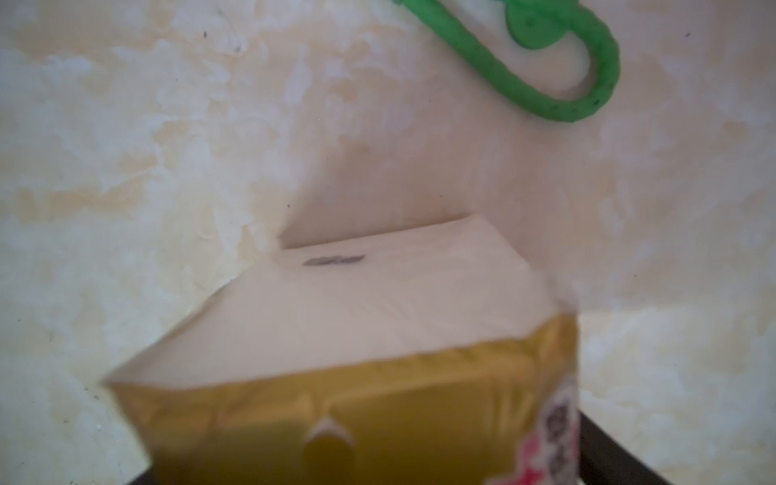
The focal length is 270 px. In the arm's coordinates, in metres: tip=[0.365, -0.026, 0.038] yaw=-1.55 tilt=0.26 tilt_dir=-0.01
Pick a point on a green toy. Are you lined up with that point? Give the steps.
Green toy: at (540, 21)
Where the gripper would land: (392, 345)
Offset right in the picture ≈ 0.049 m
Offset up in the picture ≈ 0.117 m
Picture right, in the arm's axes = (cos(yaw), sin(yaw)) = (cos(-1.55), sin(-1.55)) = (0.021, -1.000)
Picture up, in the arm's axes = (-sin(yaw), cos(yaw)) = (1.000, 0.021)
Move = offset right · picture right + offset up · picture up = 0.049 · (0.021, -1.000) + 0.117 · (1.000, 0.021) = (0.118, -0.047) m
New position = tip + move = (0.365, -0.026) + (0.118, -0.047) = (0.483, -0.073) m
Distance to move = √(0.118² + (-0.047)²) = 0.127 m
Lined up (within 0.02 m)? 0.127 ≥ 0.02, so no
